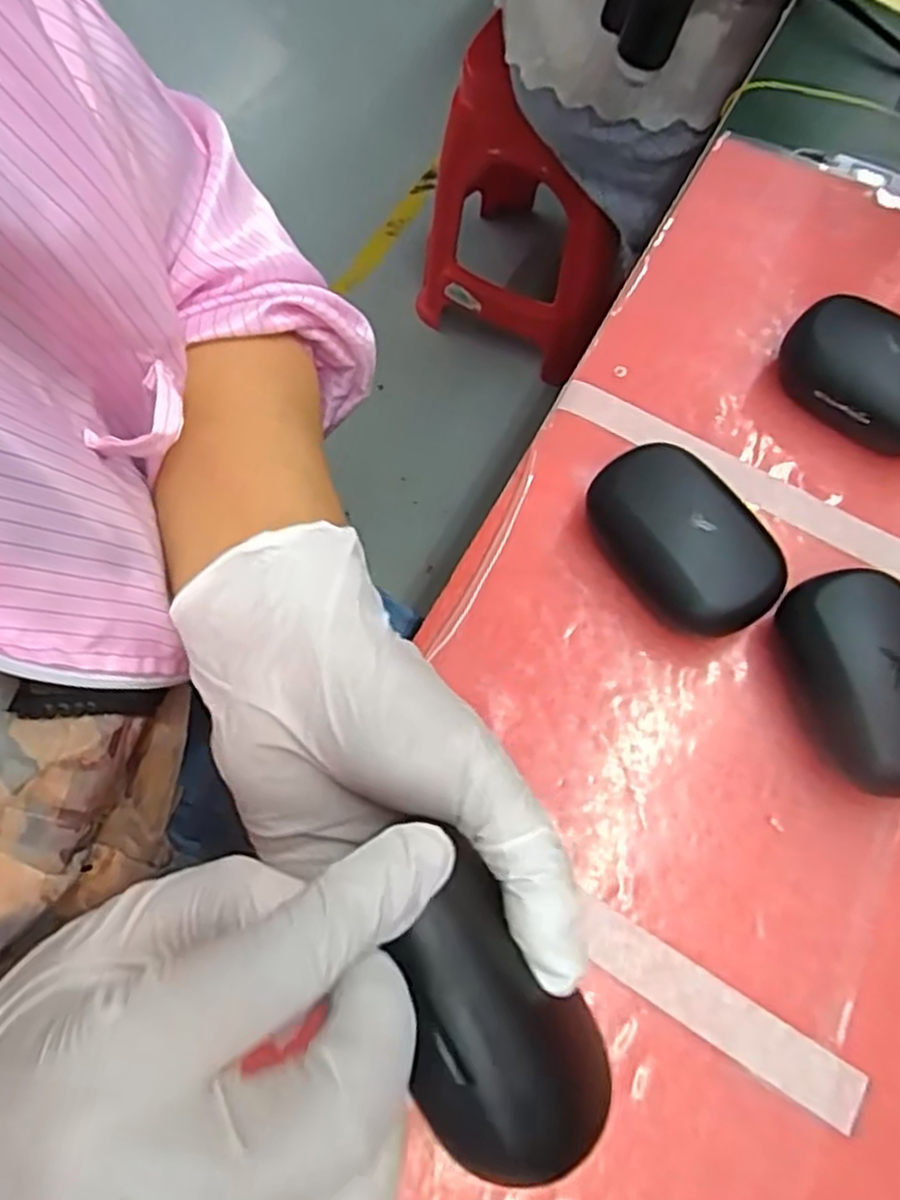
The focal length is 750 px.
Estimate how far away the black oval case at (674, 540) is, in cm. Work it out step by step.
Edge pixels: (613, 459), (757, 620)
Physical size ≈ 9.1 cm
Size in the image = √((757 − 613)² + (620 − 459)²) = 216 px
Depth = focal length × physical size / size in the image = 750 × 9.1 / 216 = 31.6 cm
